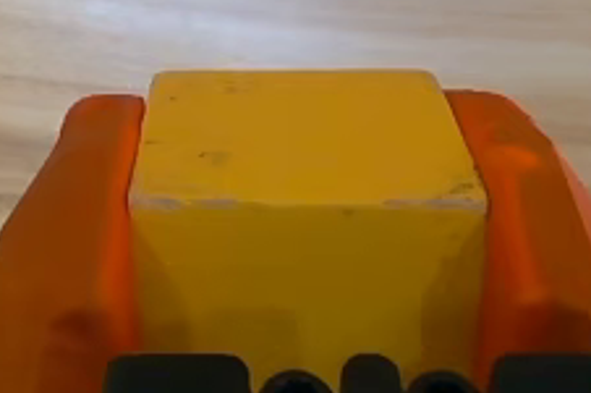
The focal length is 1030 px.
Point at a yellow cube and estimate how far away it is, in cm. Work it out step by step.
Location: (309, 203)
Endpoints: (134, 229), (482, 229)
Apparent size = 482 - 134 = 348 px
Actual size: about 3.8 cm
Depth = focal length * actual size / apparent size = 1030 * 3.8 / 348 = 11.2 cm
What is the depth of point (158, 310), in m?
0.12
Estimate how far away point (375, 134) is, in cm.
12.3
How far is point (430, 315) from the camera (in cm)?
11.8
